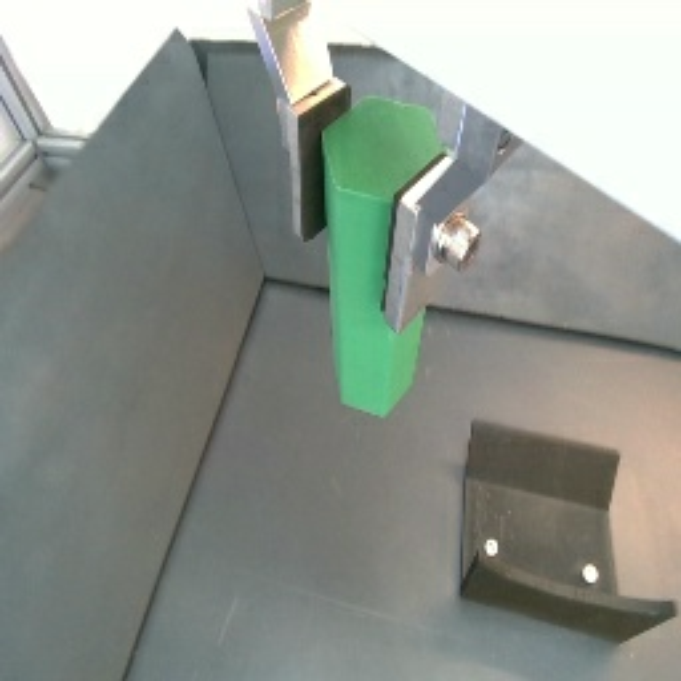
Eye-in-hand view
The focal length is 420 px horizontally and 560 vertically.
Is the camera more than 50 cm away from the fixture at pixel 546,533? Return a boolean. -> False
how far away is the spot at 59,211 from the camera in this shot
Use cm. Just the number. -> 35
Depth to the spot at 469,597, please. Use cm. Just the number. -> 33
